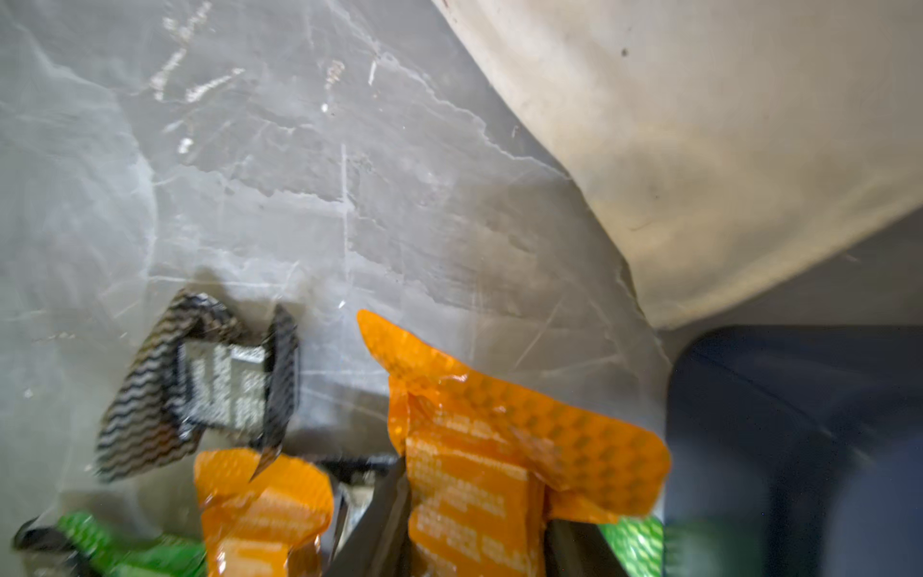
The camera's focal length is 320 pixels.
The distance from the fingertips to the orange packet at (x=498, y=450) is 4 cm.
